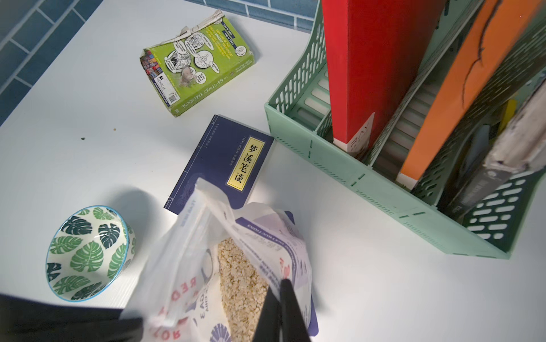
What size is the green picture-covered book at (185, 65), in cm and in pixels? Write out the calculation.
Physical span ≈ 19.6 cm
Edges: (154, 87), (237, 32)
Span in pixels = √((237 - 154)² + (87 - 32)²) = 100 px
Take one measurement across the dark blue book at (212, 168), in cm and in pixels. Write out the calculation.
Physical span ≈ 13.1 cm
Edges: (191, 157), (251, 190)
Span in pixels = √((251 - 191)² + (190 - 157)²) = 68 px
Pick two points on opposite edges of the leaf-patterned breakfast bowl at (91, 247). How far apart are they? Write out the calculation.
Physical span ≈ 10.7 cm
Edges: (60, 227), (113, 280)
Span in pixels = √((113 - 60)² + (280 - 227)²) = 75 px
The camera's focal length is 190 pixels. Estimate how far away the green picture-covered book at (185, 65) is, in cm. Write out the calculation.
Depth = focal length · physical span / span in pixels = 190 · 19.6 / 100 = 37.2 cm
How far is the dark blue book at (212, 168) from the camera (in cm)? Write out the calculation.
Depth = focal length · physical span / span in pixels = 190 · 13.1 / 68 = 36.6 cm
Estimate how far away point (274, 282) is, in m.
0.089
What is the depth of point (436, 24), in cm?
27.7
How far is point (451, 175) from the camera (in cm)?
22.9
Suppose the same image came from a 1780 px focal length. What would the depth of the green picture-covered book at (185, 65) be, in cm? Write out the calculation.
Depth = focal length · physical span / span in pixels = 1780 · 19.6 / 100 = 348.9 cm
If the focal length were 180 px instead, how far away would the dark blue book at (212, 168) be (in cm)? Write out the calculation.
Depth = focal length · physical span / span in pixels = 180 · 13.1 / 68 = 34.7 cm
